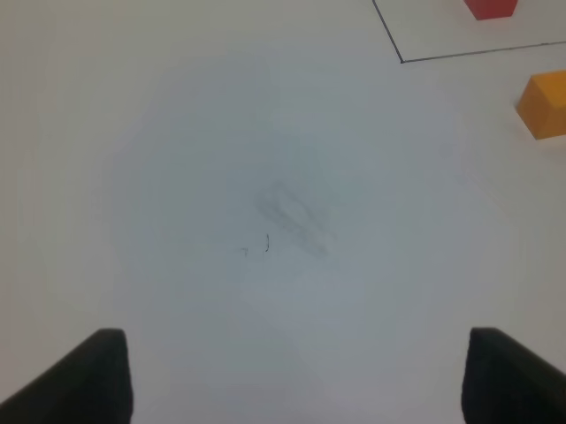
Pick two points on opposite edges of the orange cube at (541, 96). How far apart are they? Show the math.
Actual span: about 5.3 cm
Endpoints: (541, 74), (541, 138)
Apparent span = 138 - 74 = 64 px
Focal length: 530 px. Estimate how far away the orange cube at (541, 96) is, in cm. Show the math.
Depth = focal length * actual span / apparent span = 530 * 5.3 / 64 = 43.9 cm
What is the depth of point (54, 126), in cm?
47.1
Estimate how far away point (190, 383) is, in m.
0.35
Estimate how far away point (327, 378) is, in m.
0.35
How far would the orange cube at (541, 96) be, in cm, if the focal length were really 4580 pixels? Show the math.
Depth = focal length * actual span / apparent span = 4580 * 5.3 / 64 = 379.3 cm
